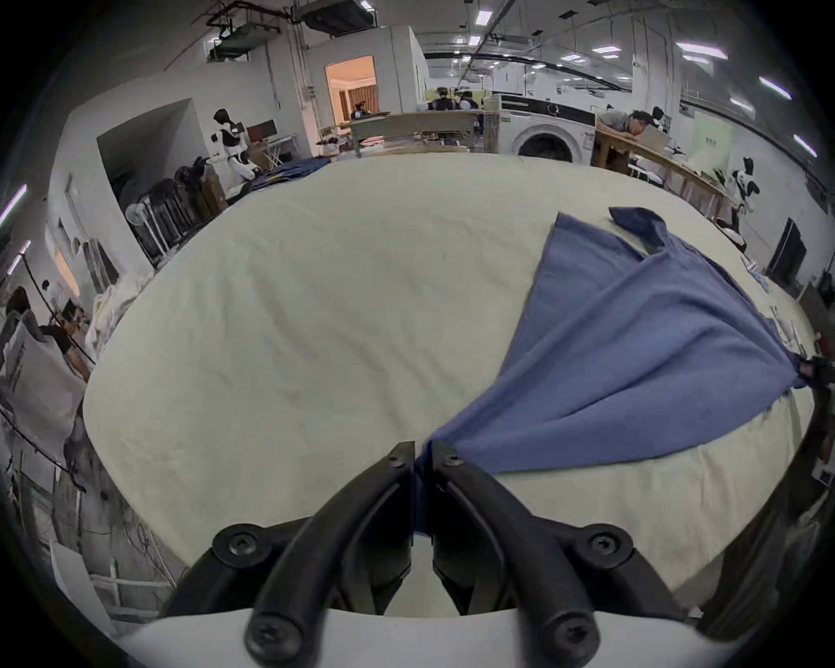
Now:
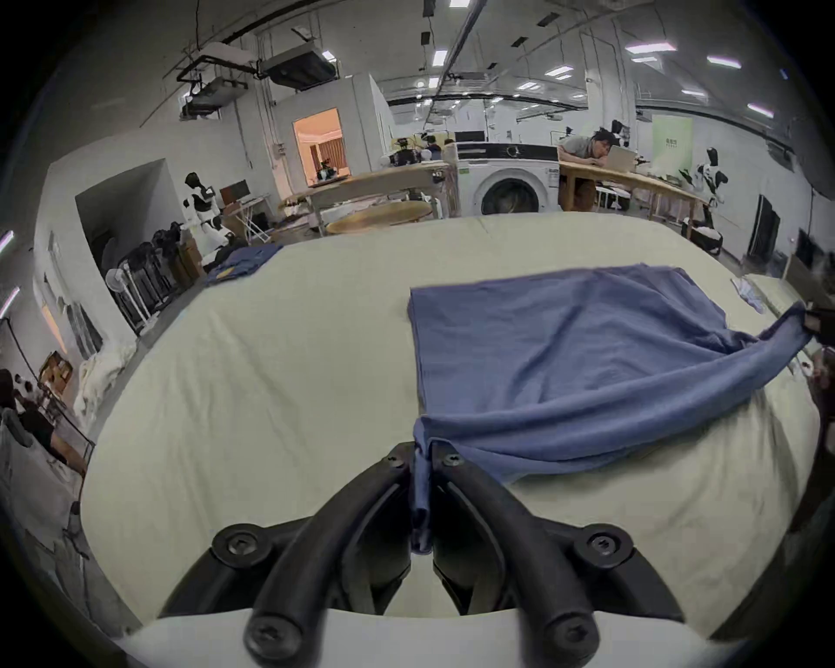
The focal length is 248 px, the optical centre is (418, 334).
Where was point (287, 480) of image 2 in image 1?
[372, 271]
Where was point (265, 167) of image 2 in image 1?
[294, 108]
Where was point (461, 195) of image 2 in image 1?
[500, 142]
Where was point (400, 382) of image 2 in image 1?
[470, 222]
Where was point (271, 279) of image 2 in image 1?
[326, 178]
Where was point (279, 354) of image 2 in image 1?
[352, 210]
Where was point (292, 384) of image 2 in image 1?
[371, 222]
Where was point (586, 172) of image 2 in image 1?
[621, 143]
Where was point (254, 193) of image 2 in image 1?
[281, 133]
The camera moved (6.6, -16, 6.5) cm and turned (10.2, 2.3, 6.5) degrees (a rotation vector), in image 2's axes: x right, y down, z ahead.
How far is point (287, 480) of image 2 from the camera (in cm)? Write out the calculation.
Same point in image 1: (372, 271)
Lens distortion: too large to triangulate
Depth: about 19.7 cm
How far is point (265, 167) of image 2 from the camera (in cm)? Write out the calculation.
Same point in image 1: (294, 108)
Lens distortion: too large to triangulate
Depth: about 392.7 cm
